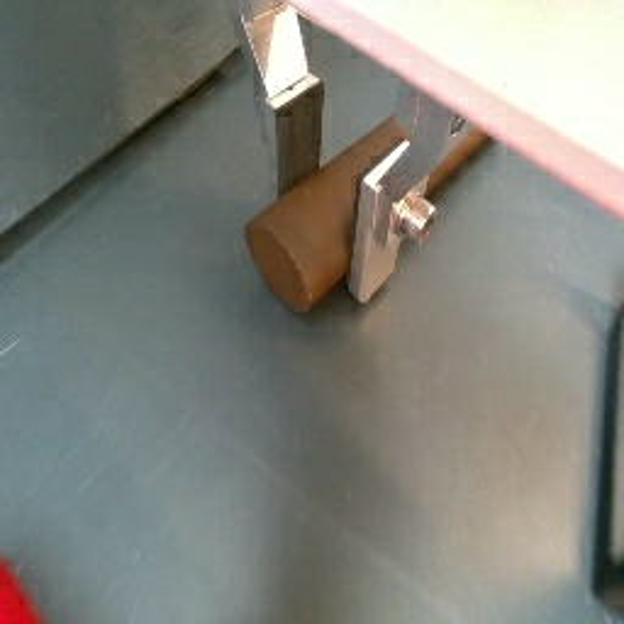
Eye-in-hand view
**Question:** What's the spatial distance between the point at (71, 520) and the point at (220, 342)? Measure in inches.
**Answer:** ~2.3 in

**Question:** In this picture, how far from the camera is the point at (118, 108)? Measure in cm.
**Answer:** ~17.1 cm

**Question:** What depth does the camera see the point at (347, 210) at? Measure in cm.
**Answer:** ~14.5 cm

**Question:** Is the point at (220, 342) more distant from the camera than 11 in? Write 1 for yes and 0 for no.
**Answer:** 0

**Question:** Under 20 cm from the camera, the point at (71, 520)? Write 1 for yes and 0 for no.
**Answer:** 1

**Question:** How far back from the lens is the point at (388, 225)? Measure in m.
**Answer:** ~0.124 m

